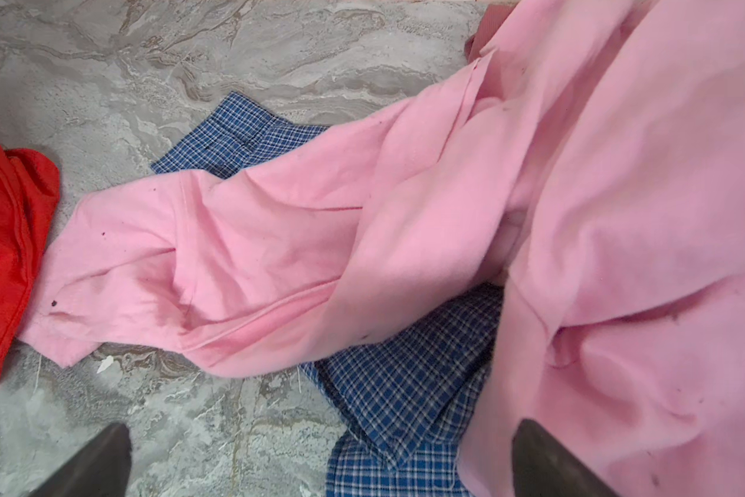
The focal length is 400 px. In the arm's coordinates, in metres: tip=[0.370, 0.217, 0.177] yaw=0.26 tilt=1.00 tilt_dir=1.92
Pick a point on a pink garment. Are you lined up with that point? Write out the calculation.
Pink garment: pixel (608, 169)
Going straight down, the gripper lands at: (353, 452)
Error right in the image: about 0.095 m
Error up in the image: about 0.075 m
Image right, in the arm's axes = (cos(yaw), sin(yaw)) = (cos(0.26), sin(0.26)) = (0.966, 0.257)
Image up, in the arm's axes = (-sin(yaw), cos(yaw)) = (-0.257, 0.966)
Move = error right * image right + error up * image up = 0.095 * (0.966, 0.257) + 0.075 * (-0.257, 0.966) = (0.072, 0.097) m
Goal = tip + move = (0.370, 0.217) + (0.072, 0.097) = (0.442, 0.314) m
Distance to move = sqrt(0.072^2 + 0.097^2) = 0.121 m
Lined up (within 0.02 m)? 0.121 >= 0.02, so no
